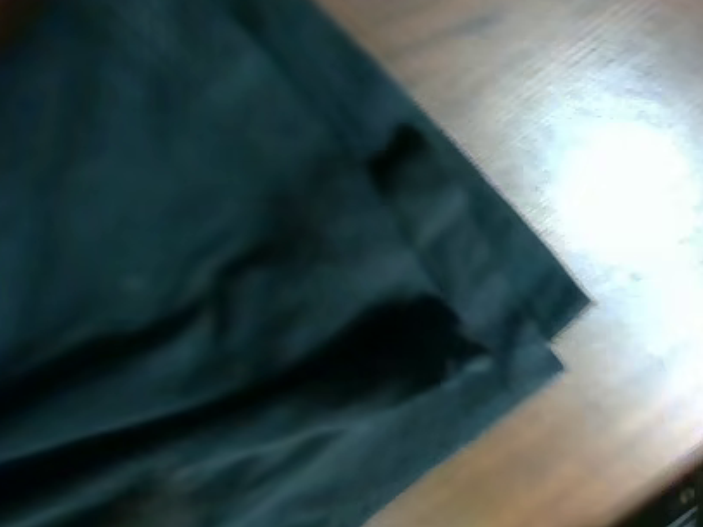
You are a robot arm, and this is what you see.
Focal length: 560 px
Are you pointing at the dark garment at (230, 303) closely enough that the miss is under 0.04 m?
no
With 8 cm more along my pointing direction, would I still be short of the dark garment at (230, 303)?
yes
